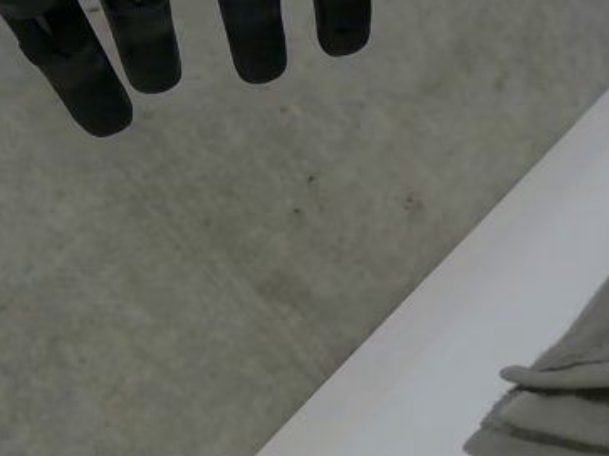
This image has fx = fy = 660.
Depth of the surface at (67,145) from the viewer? 0.645 metres.
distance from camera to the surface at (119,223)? 0.646 metres.
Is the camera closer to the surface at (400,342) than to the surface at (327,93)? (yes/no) Yes.
